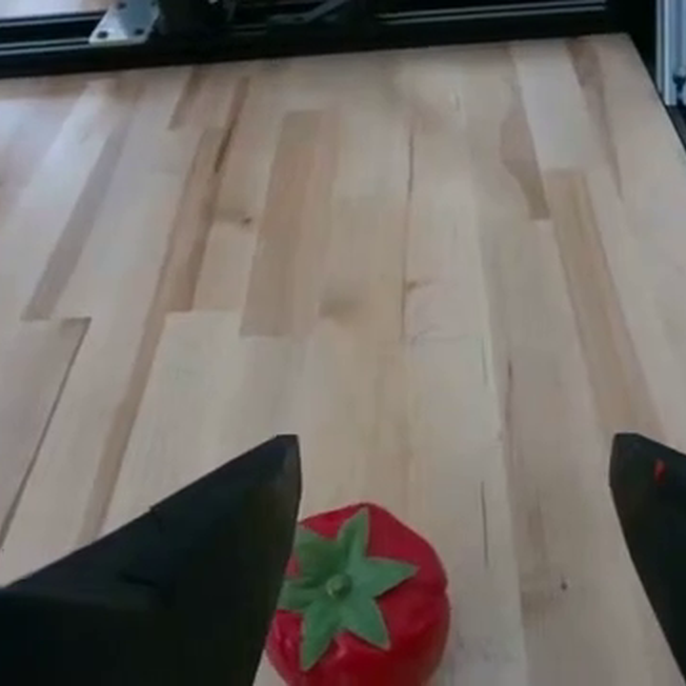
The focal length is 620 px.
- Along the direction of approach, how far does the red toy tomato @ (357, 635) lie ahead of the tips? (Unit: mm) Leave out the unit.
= 43
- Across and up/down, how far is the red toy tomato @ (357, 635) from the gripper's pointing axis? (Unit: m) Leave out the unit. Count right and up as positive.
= -0.024, -0.084
